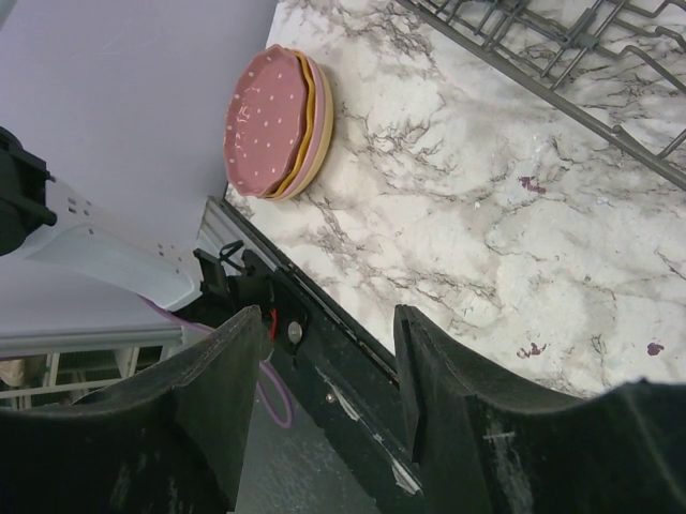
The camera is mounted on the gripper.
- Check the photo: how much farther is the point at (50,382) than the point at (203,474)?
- 195.7 cm
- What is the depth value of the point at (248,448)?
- 64.9 cm
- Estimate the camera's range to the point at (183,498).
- 8.0 cm
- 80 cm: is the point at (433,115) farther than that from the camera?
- No
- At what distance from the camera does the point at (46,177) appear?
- 35.1 cm
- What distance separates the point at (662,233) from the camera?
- 27.2 cm
